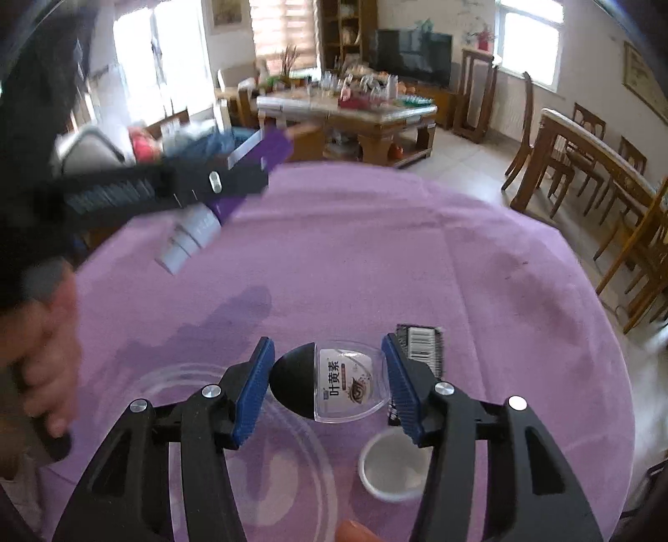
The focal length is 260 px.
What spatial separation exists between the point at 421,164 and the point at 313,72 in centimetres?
267.6

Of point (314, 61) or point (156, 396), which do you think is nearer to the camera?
point (156, 396)

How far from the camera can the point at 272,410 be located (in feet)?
0.407

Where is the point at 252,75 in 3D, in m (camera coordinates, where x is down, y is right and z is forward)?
(-2.620, -0.987, 2.446)

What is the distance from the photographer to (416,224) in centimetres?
20.9

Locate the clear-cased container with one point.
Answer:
(334,386)

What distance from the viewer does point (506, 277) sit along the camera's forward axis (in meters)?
0.168

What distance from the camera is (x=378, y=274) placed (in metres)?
0.180

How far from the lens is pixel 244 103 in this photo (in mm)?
2090

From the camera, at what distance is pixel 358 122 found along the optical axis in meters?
1.325

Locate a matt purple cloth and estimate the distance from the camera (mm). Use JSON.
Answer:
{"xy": [376, 259], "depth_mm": 189}

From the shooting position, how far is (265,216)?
226 mm

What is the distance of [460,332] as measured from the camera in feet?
0.481

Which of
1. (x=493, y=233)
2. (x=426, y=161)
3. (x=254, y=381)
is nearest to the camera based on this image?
(x=254, y=381)

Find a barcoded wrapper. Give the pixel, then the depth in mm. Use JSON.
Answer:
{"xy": [424, 342], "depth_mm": 143}

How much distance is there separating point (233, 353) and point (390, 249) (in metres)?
0.135

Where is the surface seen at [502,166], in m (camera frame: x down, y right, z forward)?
(-1.040, 1.598, 1.818)

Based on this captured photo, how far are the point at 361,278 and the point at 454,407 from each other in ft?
0.399

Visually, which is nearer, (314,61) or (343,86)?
(343,86)

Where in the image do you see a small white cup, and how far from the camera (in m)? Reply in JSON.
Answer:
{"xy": [393, 469], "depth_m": 0.100}

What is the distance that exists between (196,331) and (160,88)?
3353 millimetres
